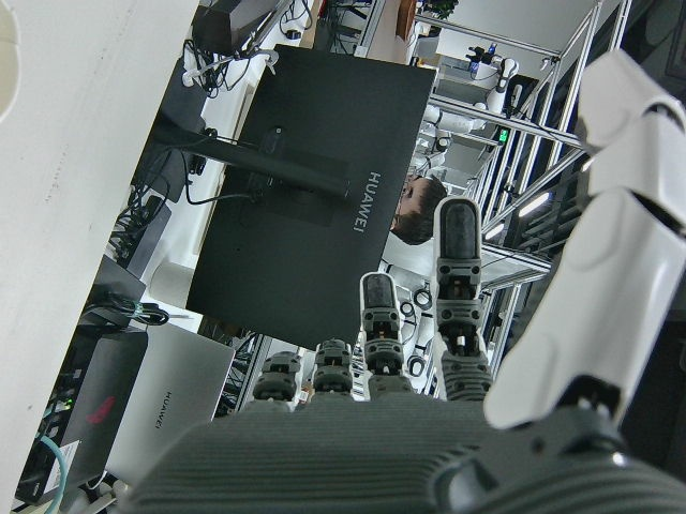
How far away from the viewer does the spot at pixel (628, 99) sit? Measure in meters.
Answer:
About 0.089 meters.
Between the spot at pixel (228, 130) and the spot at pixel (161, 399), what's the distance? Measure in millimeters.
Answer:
About 545 millimeters.
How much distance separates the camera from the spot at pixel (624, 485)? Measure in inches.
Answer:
About 2.5 inches.
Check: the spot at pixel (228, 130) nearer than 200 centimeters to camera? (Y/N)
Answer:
Y.
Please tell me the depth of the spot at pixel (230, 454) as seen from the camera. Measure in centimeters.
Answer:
About 8.6 centimeters.
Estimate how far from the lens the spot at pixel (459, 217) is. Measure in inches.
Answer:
About 7.7 inches.
